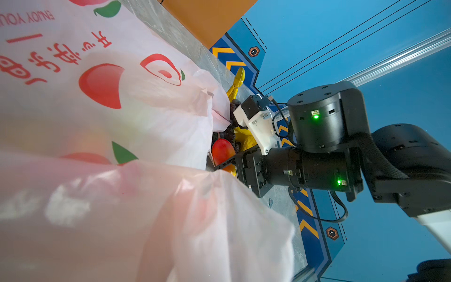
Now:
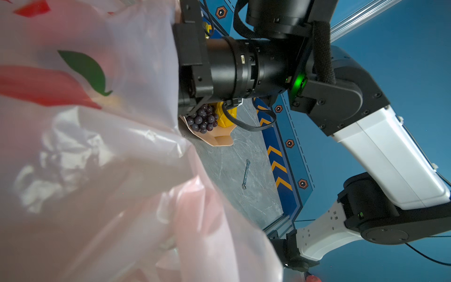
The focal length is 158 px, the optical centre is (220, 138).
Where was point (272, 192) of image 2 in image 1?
[295, 237]
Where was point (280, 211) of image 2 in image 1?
[304, 262]
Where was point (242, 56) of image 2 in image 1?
moved
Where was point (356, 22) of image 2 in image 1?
[398, 64]
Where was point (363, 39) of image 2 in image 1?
[407, 81]
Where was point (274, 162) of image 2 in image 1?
[298, 202]
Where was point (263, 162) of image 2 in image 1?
[287, 202]
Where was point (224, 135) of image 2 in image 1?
hidden
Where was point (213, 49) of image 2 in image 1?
moved
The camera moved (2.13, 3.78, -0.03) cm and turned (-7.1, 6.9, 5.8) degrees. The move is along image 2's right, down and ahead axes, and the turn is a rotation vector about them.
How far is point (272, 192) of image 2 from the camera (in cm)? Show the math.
In image 1: (295, 237)
Lens distortion: small, but non-square pixels can throw off triangulation
Estimated depth ≈ 71.3 cm
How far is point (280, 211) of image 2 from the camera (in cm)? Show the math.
In image 1: (304, 262)
Lens distortion: small, but non-square pixels can throw off triangulation
Estimated depth ≈ 72.5 cm
